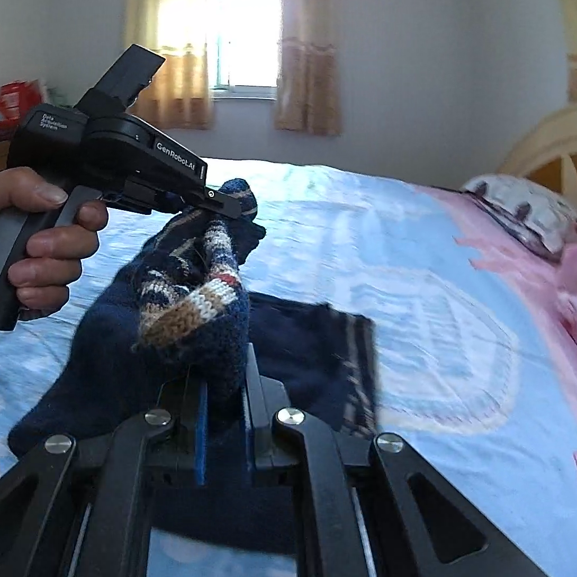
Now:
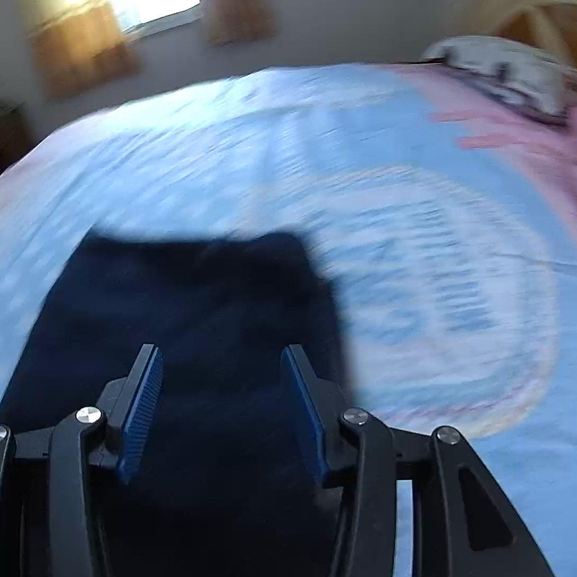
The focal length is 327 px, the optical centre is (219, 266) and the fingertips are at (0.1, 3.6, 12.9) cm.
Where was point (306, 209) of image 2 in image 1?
[354, 282]
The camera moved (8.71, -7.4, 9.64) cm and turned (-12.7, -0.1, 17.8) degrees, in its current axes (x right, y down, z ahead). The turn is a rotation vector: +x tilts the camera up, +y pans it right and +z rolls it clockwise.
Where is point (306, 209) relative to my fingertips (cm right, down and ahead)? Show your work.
In image 1: (354, 282)
Lens distortion: small
With the camera's turn undone = (354, 282) rotated by (12.7, 0.1, -17.8) degrees = (345, 166)
Parallax in y = 166 - 209 = -43 px
Pixels from centre = 166 - 266 = -100 px
Depth = (focal length * move down - pixels from centre * move ahead) / parallax = (327 * (-7.4) - (-100) * 9.64) / (-43) = (-2419.8 - (-964)) / (-43) = -1455.8 / (-43) = 33.9 cm
Right of the camera: about 9.4 cm
Down from the camera: about -6.1 cm
Offset = (right, down, depth) - fingertips = (9.4, -6.1, 33.9) - (0.1, 3.6, 12.9) = (9.3, -9.7, 21.0) cm
Between the fingers? no
